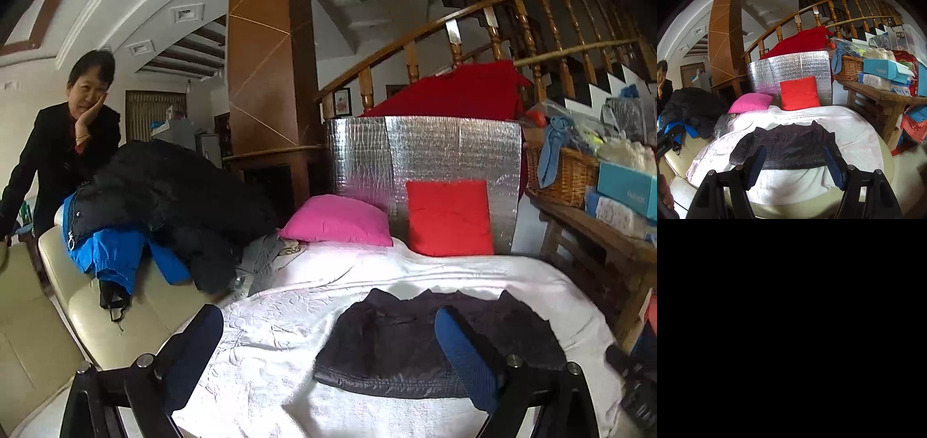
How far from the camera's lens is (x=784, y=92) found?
3.740 feet

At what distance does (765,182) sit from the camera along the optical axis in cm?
35.3

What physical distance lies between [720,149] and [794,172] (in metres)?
0.57

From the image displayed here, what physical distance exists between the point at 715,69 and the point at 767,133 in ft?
3.68

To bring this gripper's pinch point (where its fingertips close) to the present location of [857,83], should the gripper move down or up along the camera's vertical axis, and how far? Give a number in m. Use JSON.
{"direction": "up", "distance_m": 0.299}

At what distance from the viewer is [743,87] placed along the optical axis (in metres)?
1.14

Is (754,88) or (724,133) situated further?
(754,88)

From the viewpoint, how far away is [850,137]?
0.52 meters

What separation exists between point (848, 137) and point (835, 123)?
0.17 m

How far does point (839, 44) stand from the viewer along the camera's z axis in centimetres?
63.5

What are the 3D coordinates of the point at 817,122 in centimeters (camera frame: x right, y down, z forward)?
(16.5, 2.7, 70.1)

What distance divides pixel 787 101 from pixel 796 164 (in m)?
0.77

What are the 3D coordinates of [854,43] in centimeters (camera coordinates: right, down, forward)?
(50.3, -63.3, 57.9)

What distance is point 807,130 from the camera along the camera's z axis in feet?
1.86

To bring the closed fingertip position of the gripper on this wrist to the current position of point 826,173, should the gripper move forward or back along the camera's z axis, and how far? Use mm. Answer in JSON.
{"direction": "forward", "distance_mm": 204}

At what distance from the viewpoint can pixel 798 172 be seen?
0.37m

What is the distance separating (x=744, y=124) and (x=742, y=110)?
12.7 cm

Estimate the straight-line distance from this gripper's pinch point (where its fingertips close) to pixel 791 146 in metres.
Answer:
0.36

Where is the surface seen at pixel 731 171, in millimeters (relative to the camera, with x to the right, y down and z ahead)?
(-51, 44, 66)

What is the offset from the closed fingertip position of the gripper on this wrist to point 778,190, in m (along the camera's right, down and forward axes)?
(-0.056, 0.231, 0.184)

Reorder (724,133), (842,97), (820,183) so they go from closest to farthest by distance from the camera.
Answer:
(820,183) → (724,133) → (842,97)

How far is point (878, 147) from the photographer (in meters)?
0.39

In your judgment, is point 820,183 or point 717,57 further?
point 717,57

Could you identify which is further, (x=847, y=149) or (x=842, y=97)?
(x=842, y=97)

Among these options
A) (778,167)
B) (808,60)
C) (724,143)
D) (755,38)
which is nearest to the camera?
(778,167)

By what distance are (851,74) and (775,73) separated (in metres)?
0.84

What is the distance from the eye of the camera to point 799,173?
1.213ft
